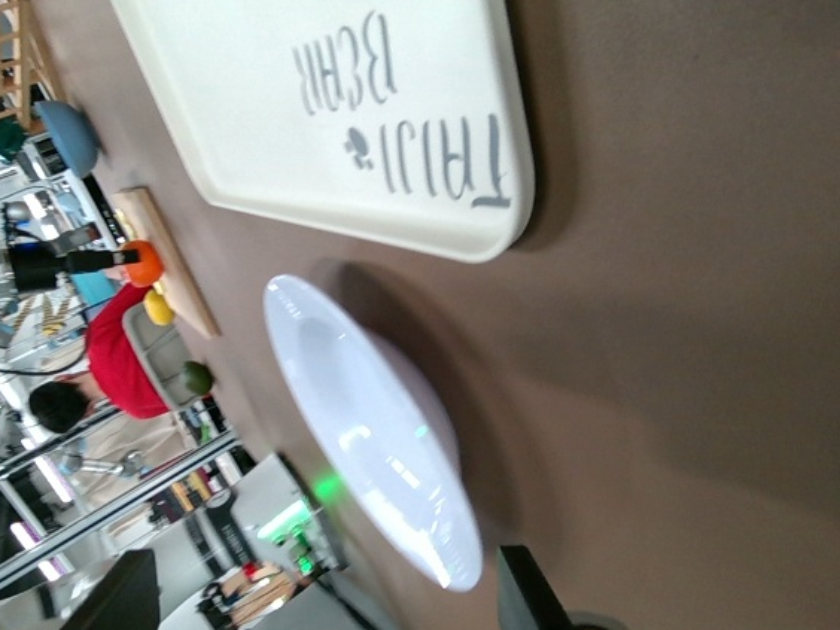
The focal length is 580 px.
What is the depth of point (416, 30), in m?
0.186
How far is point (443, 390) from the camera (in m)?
0.310
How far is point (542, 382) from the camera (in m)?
0.228
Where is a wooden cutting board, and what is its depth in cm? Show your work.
Pixel: (136, 209)
Opposite edges: (125, 189), (208, 339)
Span in the image = √((208 − 125)² + (339 − 189)²) = 171 px
Physical span ≈ 25.4 cm
Depth = focal length × physical span ÷ span in the image = 580 × 25.4 ÷ 171 = 86.2 cm
